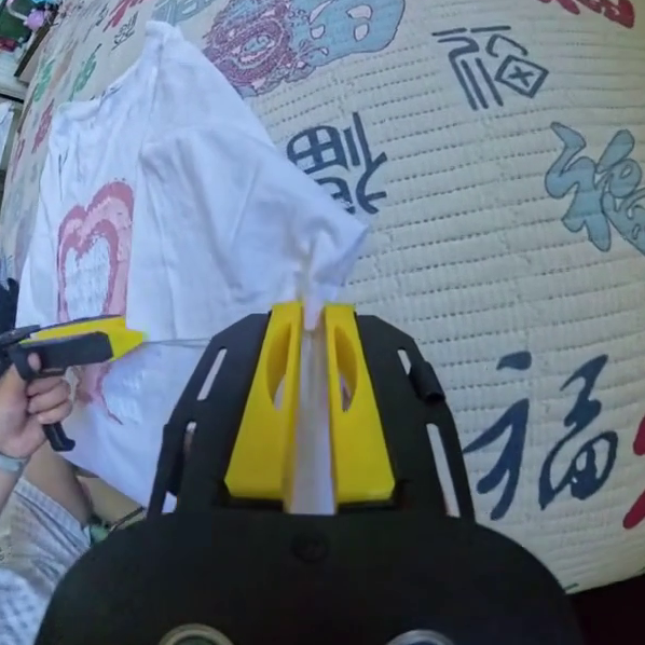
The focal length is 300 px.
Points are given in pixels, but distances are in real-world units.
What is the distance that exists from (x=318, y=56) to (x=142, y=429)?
0.335 metres

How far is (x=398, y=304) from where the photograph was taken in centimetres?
15.3

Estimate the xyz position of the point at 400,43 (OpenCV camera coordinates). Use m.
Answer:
(0.050, -0.170, 0.137)

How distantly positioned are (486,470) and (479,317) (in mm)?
81

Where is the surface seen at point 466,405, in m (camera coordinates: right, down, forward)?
(0.073, 0.042, 0.142)

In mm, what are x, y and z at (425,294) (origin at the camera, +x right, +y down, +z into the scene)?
(52, -14, 148)

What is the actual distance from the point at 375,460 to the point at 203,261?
170 mm

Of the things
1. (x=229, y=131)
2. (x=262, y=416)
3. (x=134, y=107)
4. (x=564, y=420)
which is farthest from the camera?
(x=134, y=107)

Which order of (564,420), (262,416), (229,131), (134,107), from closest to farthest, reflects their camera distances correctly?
(262,416)
(564,420)
(229,131)
(134,107)

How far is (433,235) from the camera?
0.473 ft

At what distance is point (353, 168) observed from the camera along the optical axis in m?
0.155

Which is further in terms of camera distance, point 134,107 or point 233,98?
point 134,107

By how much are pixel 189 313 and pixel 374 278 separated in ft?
0.426

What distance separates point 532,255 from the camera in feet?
0.414

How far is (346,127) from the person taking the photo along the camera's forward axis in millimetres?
154

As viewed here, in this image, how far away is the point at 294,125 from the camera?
164 mm

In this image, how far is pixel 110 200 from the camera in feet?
0.789

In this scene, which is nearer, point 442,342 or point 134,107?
point 442,342

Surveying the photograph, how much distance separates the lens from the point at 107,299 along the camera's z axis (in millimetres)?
250

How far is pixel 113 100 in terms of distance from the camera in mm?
242

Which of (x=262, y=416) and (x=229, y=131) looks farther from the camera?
(x=229, y=131)

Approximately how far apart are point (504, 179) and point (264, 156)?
134 mm

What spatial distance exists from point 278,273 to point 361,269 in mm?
49
